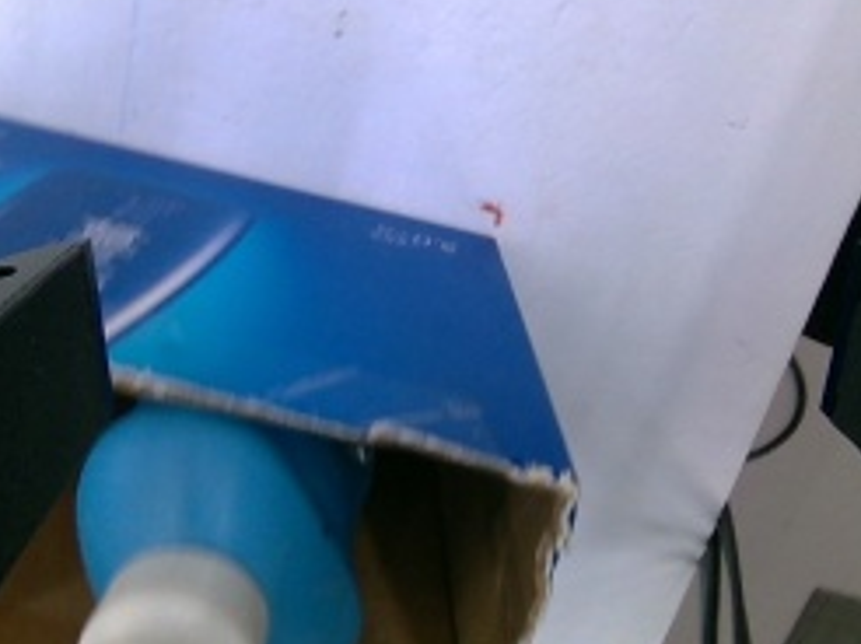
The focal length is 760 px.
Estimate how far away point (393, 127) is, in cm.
29.9
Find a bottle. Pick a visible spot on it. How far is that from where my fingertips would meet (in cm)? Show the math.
Where the fingertips would meet: at (464, 302), depth: about 11.4 cm
Bottle: at (222, 498), depth: about 15.3 cm
Ahead = object depth - fingertip depth = 15.3 - 11.4 = 3.9 cm
Right of the fingertips: about -4.5 cm
Down from the fingertips: about 4.2 cm
Distance = sqrt(ahead^2 + right^2 + down^2) = sqrt(3.9^2 + (-4.5)^2 + 4.2^2) = 7.3 cm
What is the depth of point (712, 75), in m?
0.29
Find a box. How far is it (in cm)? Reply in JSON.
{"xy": [313, 313], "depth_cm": 19.8}
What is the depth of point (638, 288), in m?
0.32
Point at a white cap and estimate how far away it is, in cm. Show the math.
Location: (180, 621)
Edge pixels: (96, 610), (267, 610)
Apparent size = 267 - 96 = 171 px
True size: about 3.1 cm
Depth = focal length * true size / apparent size = 760 * 3.1 / 171 = 13.8 cm
